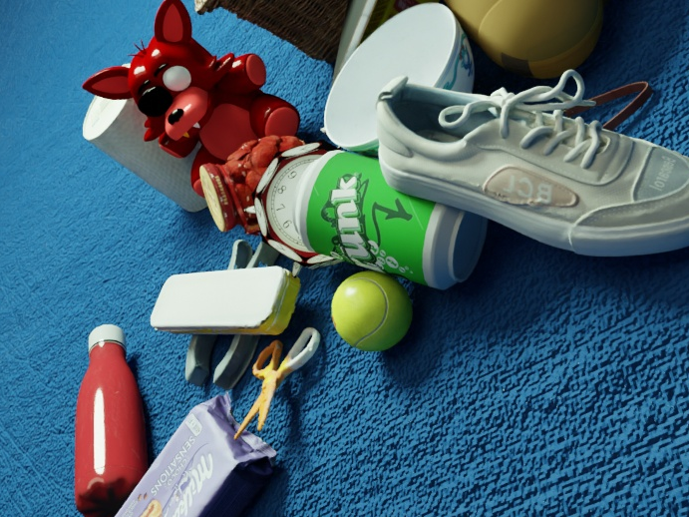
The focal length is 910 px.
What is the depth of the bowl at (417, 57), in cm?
77.8
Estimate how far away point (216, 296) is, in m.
0.892
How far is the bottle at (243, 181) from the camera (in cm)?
91.2
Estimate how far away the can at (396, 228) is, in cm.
73.0
